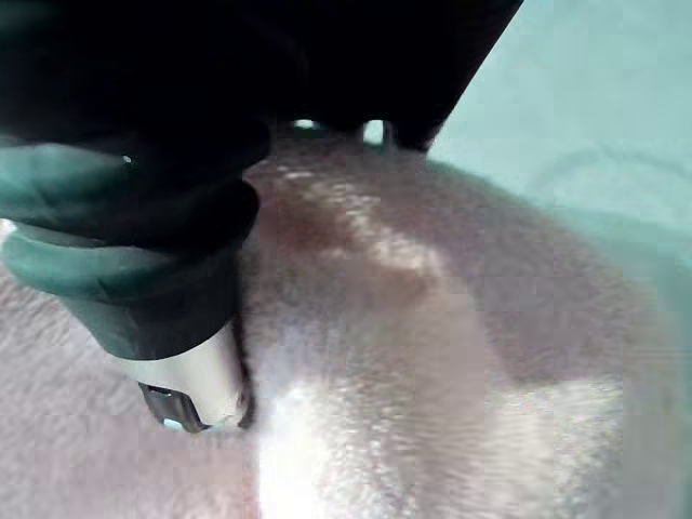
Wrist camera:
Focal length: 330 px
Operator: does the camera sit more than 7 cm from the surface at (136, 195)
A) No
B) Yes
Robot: A
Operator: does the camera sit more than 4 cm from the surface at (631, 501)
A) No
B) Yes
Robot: B
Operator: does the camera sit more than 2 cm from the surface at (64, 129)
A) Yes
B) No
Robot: A
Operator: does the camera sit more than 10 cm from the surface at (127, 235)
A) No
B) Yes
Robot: A
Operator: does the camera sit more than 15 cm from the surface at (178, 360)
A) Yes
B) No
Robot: B
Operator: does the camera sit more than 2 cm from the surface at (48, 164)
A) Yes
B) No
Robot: A
